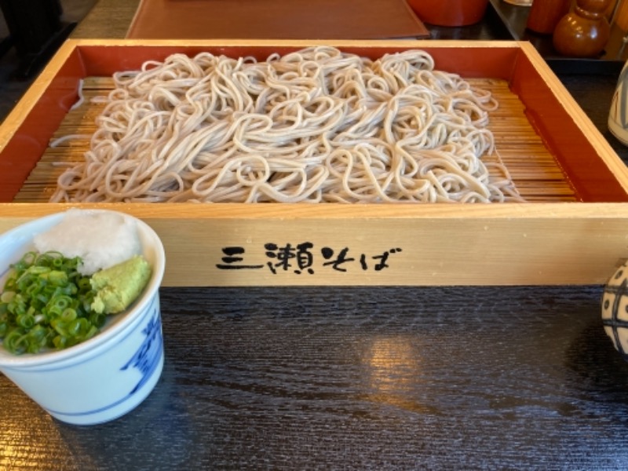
The estimated depth of the pile of soba noodle from the camera is 17 inches.
At full length, the bamboo mat measures close to 11 inches.
The real-world distance between the pile of soba noodle located at column 290, row 134 and the bamboo mat located at column 504, row 128 is approximately 5 inches.
The bamboo mat has a depth from the camera of 18 inches.
